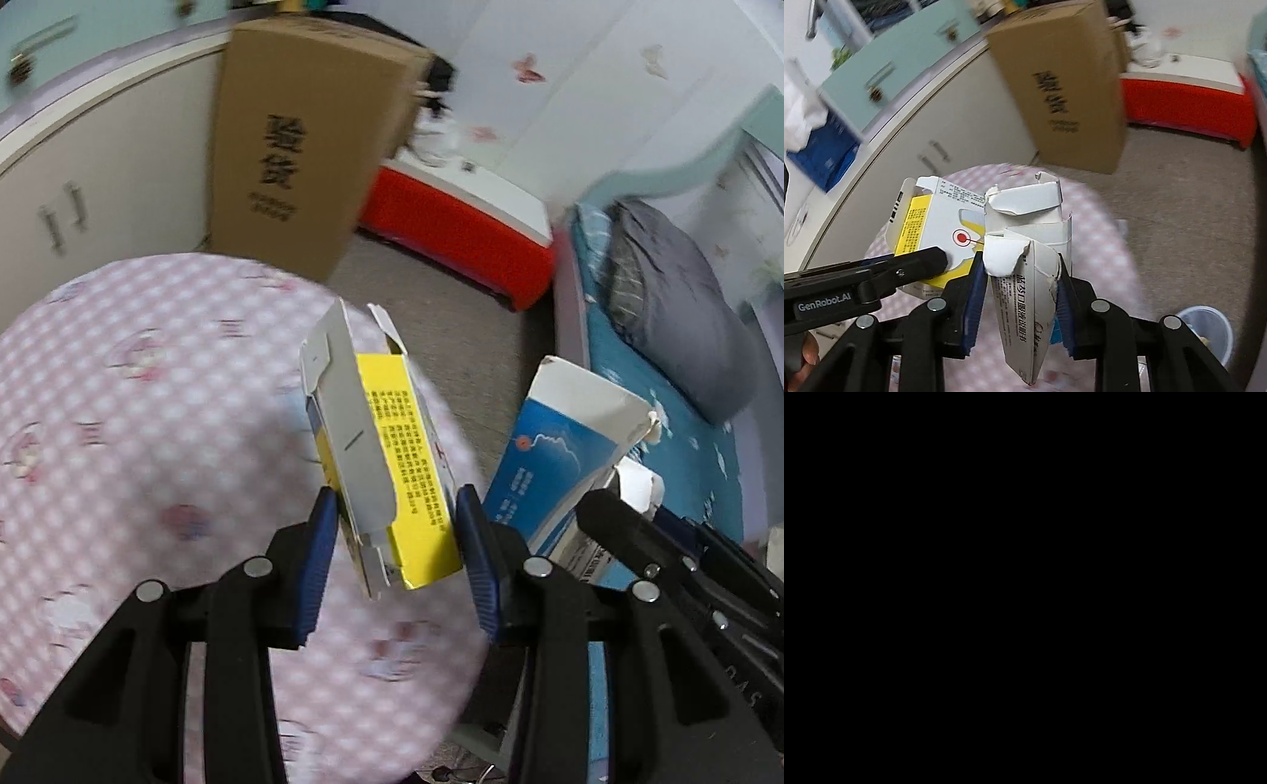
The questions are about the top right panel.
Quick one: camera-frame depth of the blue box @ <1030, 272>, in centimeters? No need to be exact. About 10 cm.
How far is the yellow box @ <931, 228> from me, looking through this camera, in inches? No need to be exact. Roughly 7 in from the viewpoint.
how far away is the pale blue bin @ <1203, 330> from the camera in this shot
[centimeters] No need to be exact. Depth: 56 cm.
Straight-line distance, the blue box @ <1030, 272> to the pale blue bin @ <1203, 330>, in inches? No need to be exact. About 34 in apart.
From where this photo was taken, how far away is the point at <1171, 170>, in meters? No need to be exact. Somewhere near 1.11 m.
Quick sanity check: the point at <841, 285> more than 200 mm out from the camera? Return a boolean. false
